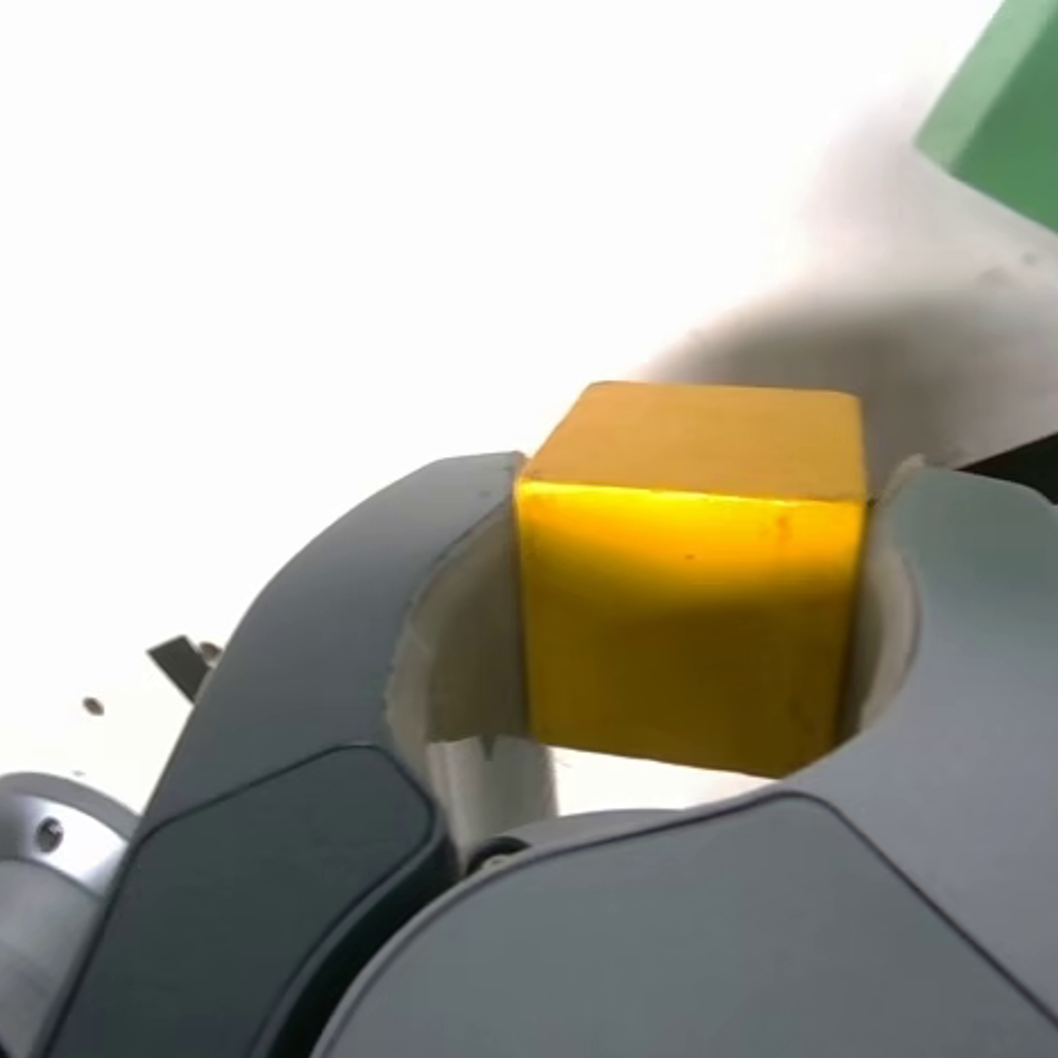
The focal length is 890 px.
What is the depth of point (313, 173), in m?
0.205
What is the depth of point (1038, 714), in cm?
6.7
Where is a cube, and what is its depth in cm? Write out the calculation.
Location: (694, 572)
Endpoints: (519, 568), (856, 588)
Size in pixels = √((856 - 519)² + (588 - 568)²) = 338 px
Real size ≈ 3.9 cm
Depth = focal length × real size / size in pixels = 890 × 3.9 / 338 = 10.3 cm
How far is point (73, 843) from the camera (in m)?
0.339
